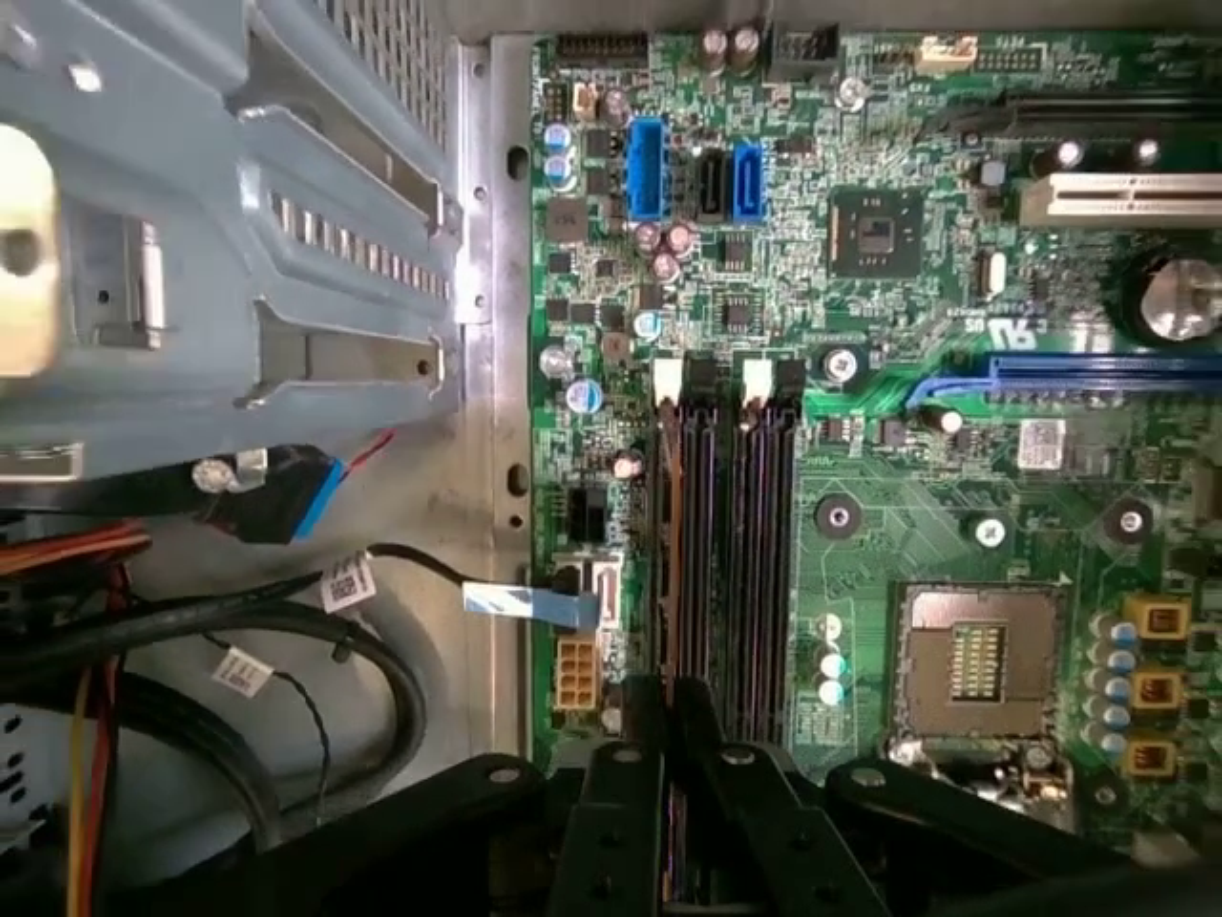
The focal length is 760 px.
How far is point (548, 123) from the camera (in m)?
0.190
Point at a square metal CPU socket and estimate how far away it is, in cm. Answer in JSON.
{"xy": [978, 644], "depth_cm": 20.0}
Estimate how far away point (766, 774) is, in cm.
11.2
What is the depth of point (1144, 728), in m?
0.199
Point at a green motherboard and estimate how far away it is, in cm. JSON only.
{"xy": [948, 577], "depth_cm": 20.0}
